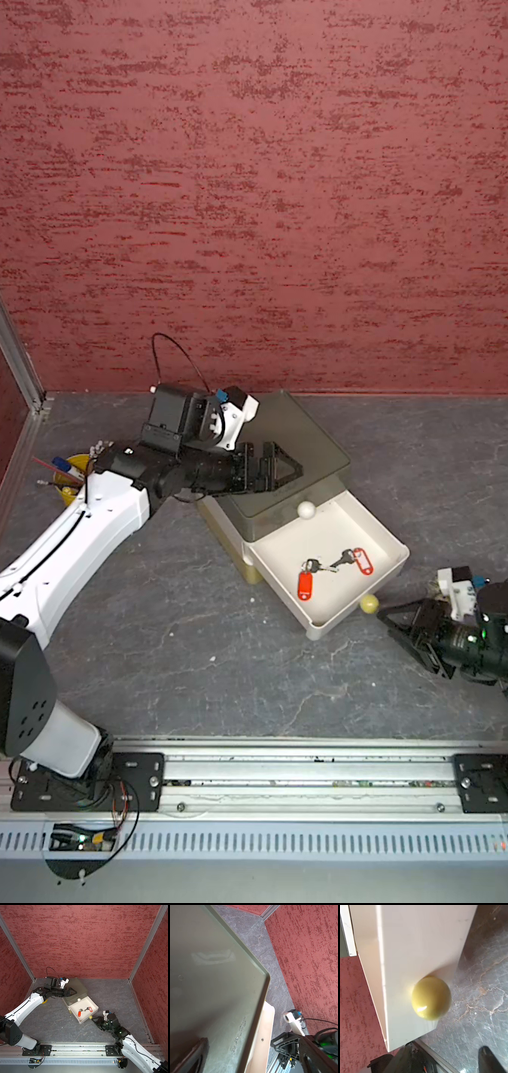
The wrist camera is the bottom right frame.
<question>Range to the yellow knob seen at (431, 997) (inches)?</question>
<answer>Roughly 4 inches</answer>
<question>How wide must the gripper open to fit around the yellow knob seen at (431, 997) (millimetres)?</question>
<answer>Roughly 27 millimetres</answer>
